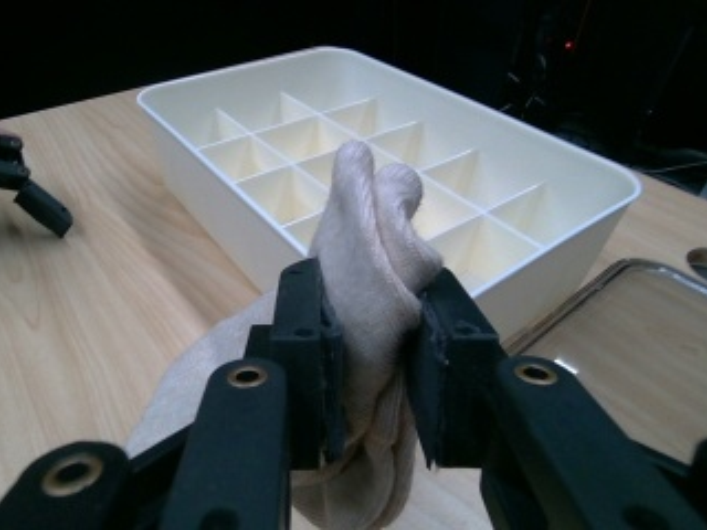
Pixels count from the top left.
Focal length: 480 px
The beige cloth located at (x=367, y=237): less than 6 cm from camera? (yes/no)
No

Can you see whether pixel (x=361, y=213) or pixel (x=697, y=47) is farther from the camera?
I think pixel (x=697, y=47).

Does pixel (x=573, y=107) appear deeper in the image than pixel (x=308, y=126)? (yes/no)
Yes

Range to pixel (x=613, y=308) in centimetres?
Somewhere near 31.1 cm.

